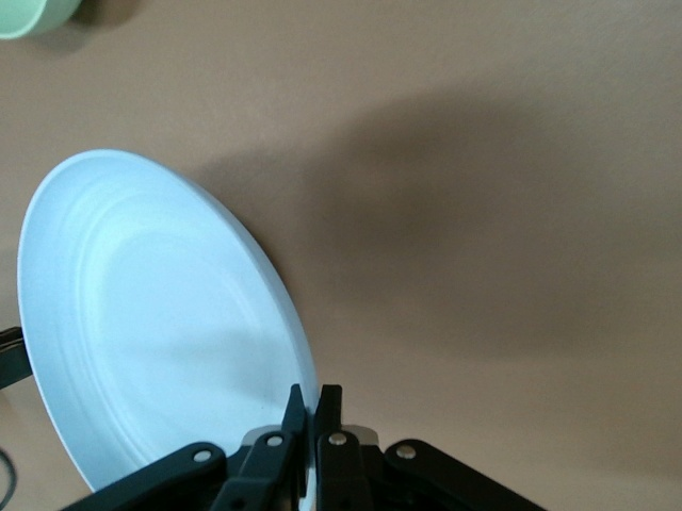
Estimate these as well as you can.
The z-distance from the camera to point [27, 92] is 0.379 m.
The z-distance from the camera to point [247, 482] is 0.092 m.
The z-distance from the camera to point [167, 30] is 0.312 m.
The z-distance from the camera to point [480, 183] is 0.279 m.
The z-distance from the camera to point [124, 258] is 0.187 m.
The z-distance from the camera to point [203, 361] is 0.192 m.
